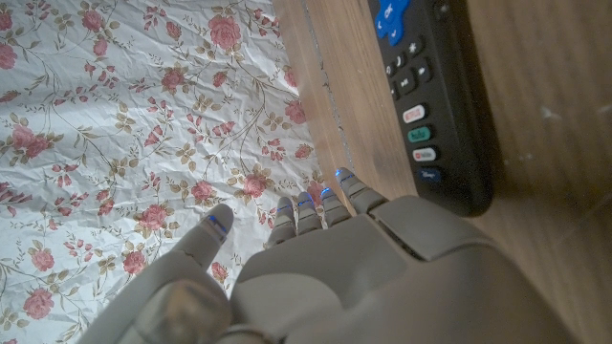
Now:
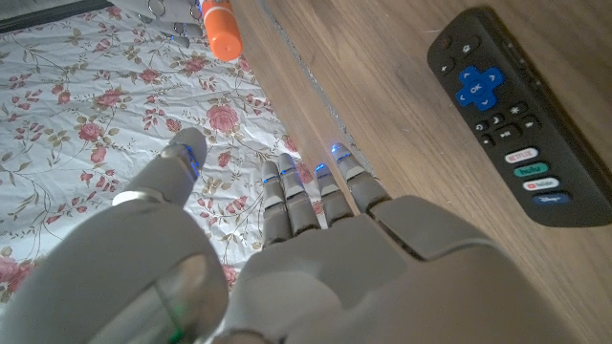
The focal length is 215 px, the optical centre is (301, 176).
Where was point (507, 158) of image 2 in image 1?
[404, 115]
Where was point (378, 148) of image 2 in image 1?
[342, 92]
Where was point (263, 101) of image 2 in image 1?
[271, 21]
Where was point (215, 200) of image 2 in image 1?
[203, 118]
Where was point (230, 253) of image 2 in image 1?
[211, 172]
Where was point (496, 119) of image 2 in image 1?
[399, 60]
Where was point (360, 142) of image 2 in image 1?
[331, 83]
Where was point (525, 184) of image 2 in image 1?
[414, 153]
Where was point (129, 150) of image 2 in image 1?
[129, 49]
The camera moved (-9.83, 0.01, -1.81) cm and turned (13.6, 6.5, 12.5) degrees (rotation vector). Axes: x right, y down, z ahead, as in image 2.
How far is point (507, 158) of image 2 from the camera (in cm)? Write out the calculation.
Match in image 1: (404, 115)
Lens distortion: small
Without the rotation = (404, 115) rotated by (-13.6, -6.5, -12.5) degrees = (363, 152)
Disparity in x = 363 - 507 = -144 px
Pixels from centre = 363 - 301 = 62 px
Depth = (focal length * move right - pixels from centre * move ahead) / disparity = (215 * (-9.83) - 62 * (-1.81)) / (-144) = (-2113.45 - (-112.22)) / (-144) = -2001.23 / (-144) = 13.9 cm
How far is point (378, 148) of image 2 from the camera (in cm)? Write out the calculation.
Match in image 1: (342, 92)
Lens distortion: small
Without the rotation = (342, 92) rotated by (-13.6, -6.5, -12.5) degrees = (303, 143)
Disparity in x = 303 - 378 = -75 px
Pixels from centre = 303 - 301 = 2 px
Depth = (focal length * move right - pixels from centre * move ahead) / disparity = (215 * (-9.83) - 2 * (-1.81)) / (-75) = (-2113.45 - (-3.62)) / (-75) = -2109.83 / (-75) = 28.1 cm
